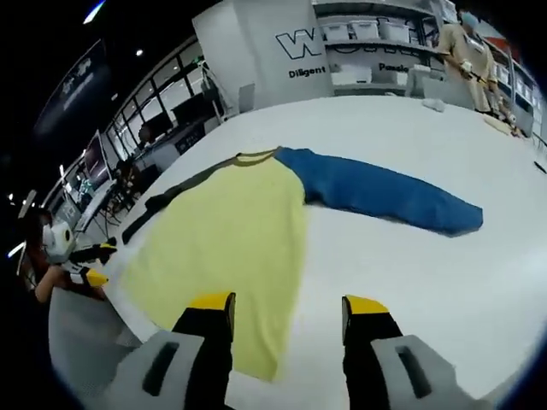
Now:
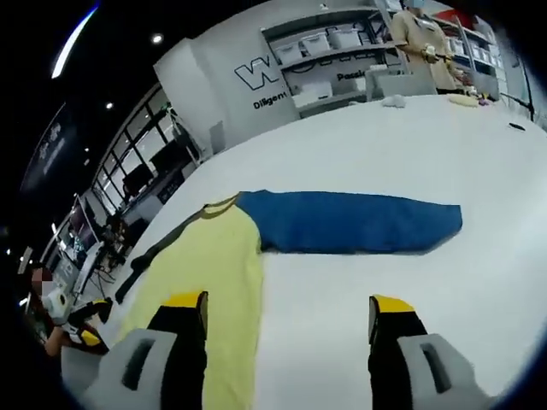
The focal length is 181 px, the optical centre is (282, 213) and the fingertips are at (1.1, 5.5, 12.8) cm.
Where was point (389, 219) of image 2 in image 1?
[425, 201]
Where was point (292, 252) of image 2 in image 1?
[339, 209]
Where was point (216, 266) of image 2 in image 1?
[252, 211]
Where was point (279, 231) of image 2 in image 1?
[325, 187]
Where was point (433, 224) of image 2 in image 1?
[460, 216]
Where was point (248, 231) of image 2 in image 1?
[290, 182]
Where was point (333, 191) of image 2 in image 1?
[377, 165]
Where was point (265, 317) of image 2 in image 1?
[308, 267]
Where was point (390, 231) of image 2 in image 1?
[425, 211]
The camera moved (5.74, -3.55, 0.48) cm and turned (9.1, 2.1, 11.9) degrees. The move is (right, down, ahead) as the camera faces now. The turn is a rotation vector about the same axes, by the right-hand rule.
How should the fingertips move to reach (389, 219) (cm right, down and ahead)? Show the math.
Same point in image 1: (425, 201)
Lens distortion: too large to triangulate
Depth: about 21.2 cm
Right of the camera: about 14.3 cm
Down from the camera: about 0.7 cm
Offset = (right, down, depth) - fingertips = (14.3, 0.7, 21.2) - (1.1, 5.5, 12.8) = (13.2, -4.8, 8.4) cm
Would the fingertips close on that exact spot? no
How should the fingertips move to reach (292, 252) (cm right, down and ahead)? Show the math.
Same point in image 1: (339, 209)
Lens distortion: small
Without the rotation = (339, 209) rotated by (-9.1, -2.1, -11.9) degrees = (333, 227)
Parallax in x = 333 - 292 = 41 px
Pixels from centre = 333 - 282 = 51 px
Depth = (focal length * move right - pixels from centre * move ahead) / parallax = (181 * 5.74 - 51 * 0.48) / 41 = (1038.94 - 24.48) / 41 = 1014.46 / 41 = 24.7 cm
Right of the camera = (x - centre x) * depth / focal length = (292 - 282) * 24.7 / 181 = 1.4 cm
Down from the camera = (y - centre y) * depth / focal length = (252 - 213) * 24.7 / 181 = 5.3 cm
Offset = (right, down, depth) - fingertips = (1.4, 5.3, 24.7) - (1.1, 5.5, 12.8) = (0.3, -0.2, 11.9) cm
Would the fingertips close on that exact spot? no
